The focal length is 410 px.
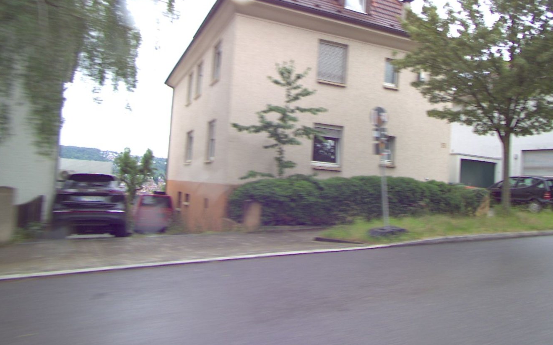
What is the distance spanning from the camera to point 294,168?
48.3ft

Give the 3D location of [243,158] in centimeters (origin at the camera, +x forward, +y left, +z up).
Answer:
(1392, 112, 44)

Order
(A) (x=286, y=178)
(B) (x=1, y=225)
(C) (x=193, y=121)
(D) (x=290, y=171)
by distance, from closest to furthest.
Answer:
(B) (x=1, y=225) → (A) (x=286, y=178) → (D) (x=290, y=171) → (C) (x=193, y=121)

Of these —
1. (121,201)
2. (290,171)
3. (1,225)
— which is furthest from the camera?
(290,171)

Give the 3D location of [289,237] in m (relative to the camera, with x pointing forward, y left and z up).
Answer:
(10.06, -0.30, -1.51)

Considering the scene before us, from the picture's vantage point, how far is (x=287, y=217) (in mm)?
12103

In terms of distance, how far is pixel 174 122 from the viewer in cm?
2381

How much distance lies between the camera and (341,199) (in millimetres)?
12780

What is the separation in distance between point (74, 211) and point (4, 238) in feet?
4.72

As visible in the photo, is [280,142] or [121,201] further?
[280,142]

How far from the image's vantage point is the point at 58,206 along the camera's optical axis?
950 centimetres

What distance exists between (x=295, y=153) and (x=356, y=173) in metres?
2.32

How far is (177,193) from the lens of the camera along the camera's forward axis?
21719 mm

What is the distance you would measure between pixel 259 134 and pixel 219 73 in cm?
277

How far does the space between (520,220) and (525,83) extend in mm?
3376

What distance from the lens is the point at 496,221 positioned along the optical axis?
34.0ft

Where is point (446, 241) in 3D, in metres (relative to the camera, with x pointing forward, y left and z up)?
(8.57, -3.49, -1.36)

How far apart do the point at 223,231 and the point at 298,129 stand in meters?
4.04

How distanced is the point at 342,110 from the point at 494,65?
5442 mm

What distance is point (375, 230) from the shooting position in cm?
846

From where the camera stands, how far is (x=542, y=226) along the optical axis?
10.4m

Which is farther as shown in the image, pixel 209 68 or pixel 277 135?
pixel 209 68

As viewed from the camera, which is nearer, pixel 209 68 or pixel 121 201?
pixel 121 201
